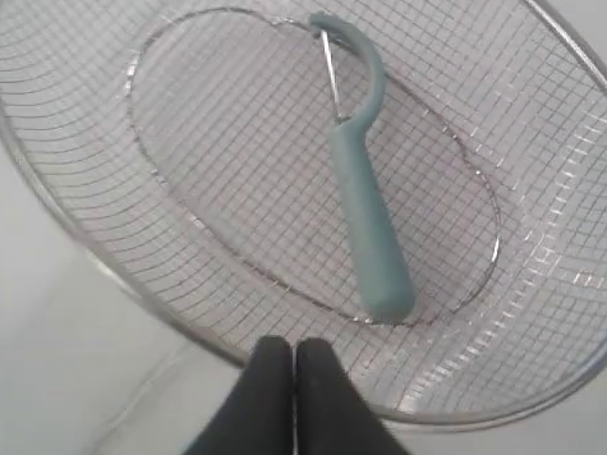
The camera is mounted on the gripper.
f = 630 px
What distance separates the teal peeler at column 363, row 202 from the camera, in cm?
29.6

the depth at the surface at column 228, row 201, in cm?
32.0

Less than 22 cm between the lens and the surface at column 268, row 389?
Yep.

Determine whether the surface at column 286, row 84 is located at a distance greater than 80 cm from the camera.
Nope.

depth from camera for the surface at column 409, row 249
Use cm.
31.4

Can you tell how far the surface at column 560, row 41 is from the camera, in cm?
28.3

